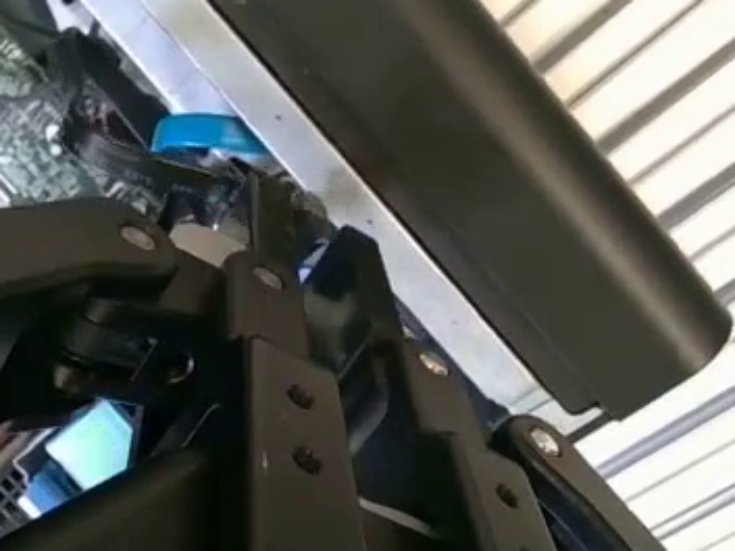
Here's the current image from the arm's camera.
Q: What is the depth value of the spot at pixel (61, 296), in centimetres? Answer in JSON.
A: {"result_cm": 9.6}
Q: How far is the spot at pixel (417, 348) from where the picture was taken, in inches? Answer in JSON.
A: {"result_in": 5.1}
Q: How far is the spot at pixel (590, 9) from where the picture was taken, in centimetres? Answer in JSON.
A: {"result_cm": 29.9}
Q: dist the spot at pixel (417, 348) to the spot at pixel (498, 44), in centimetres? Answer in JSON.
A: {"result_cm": 6.9}
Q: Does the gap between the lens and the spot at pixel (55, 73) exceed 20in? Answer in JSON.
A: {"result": false}
